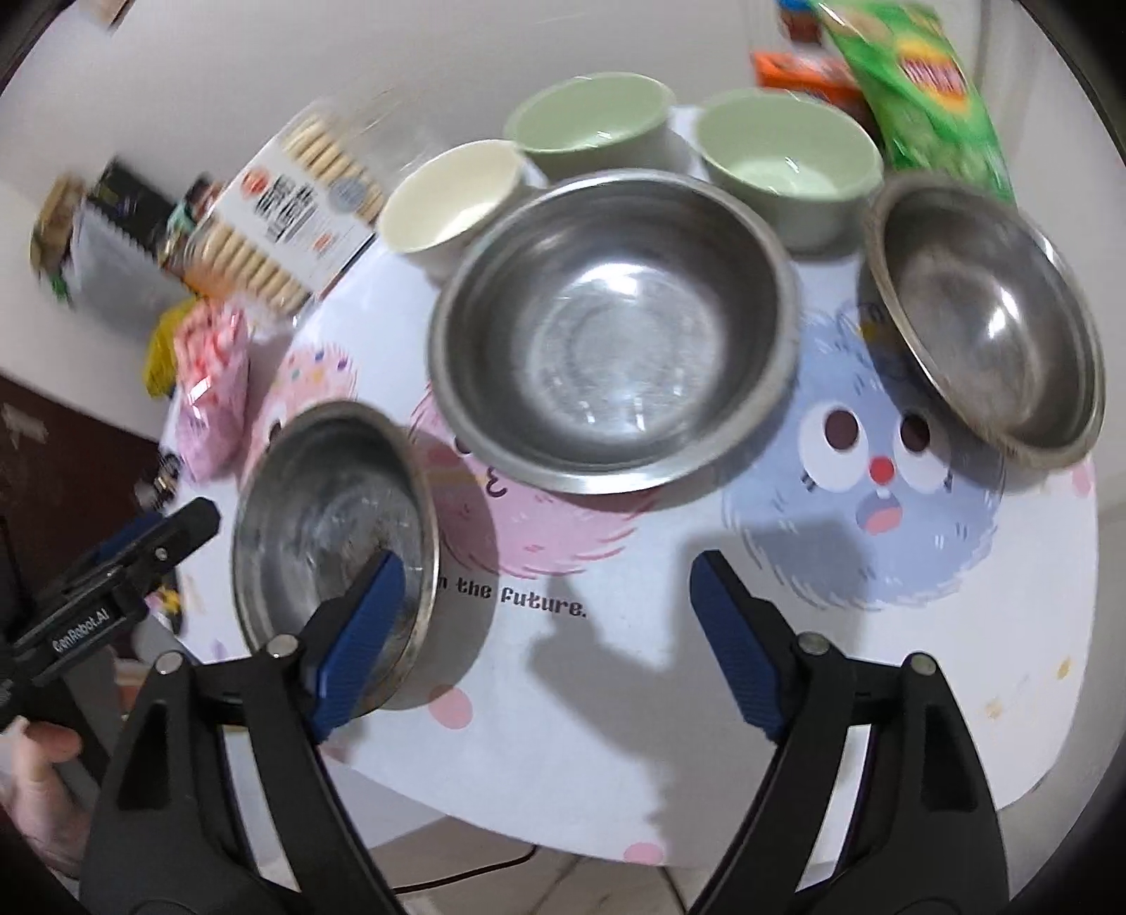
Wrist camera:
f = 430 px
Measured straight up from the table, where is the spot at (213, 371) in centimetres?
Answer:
It's 6.4 centimeters up.
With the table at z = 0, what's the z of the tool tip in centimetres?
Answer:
The drop is 8.1 centimeters.
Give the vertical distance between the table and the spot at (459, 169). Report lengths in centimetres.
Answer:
Its height is 4.4 centimeters.
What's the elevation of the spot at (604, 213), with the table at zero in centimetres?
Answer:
It's 3.5 centimeters up.
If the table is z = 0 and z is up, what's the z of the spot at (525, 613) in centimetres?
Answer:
Its height is 0.0 centimeters.
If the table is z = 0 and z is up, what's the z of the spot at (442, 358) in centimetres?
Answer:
It's 5.0 centimeters up.
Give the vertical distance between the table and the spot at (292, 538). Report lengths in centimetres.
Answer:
It's 1.6 centimeters up.
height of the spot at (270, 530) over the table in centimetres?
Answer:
It's 3.1 centimeters up.
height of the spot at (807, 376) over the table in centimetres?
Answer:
Its height is 0.0 centimeters.
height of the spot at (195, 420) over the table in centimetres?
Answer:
It's 5.8 centimeters up.
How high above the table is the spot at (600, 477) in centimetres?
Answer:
Its height is 5.2 centimeters.
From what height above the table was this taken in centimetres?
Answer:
The camera is at 20.7 centimeters.
